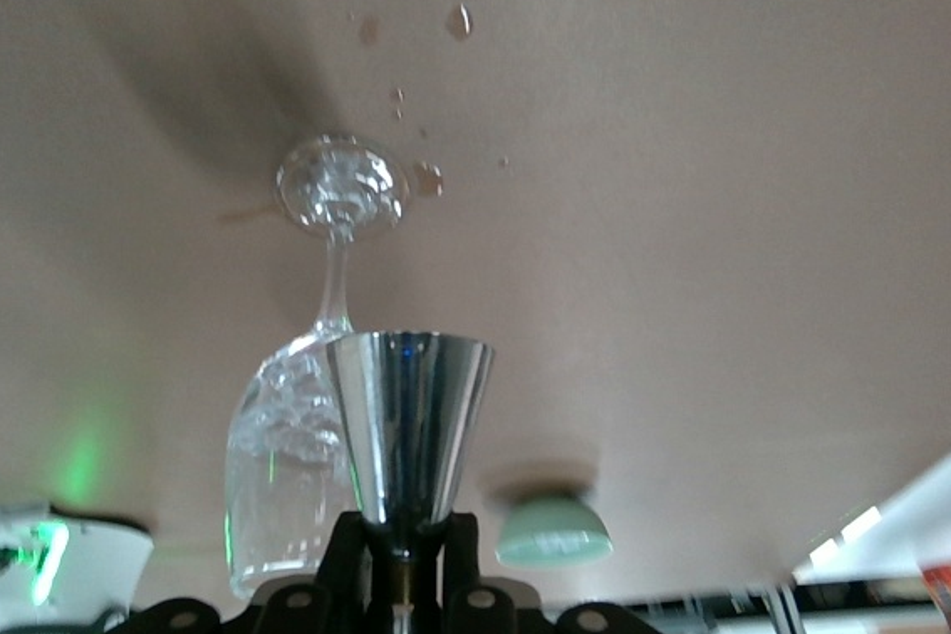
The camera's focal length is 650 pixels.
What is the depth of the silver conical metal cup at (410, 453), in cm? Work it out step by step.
Actual size ≈ 4.8 cm
Edge pixels: (410, 332), (410, 556)
Size in the image = 556 - 332 = 224 px
Distance = focal length * actual size / size in the image = 650 * 4.8 / 224 = 13.9 cm
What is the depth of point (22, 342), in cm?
44.0
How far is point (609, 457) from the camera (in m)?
0.661
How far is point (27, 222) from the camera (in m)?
0.343
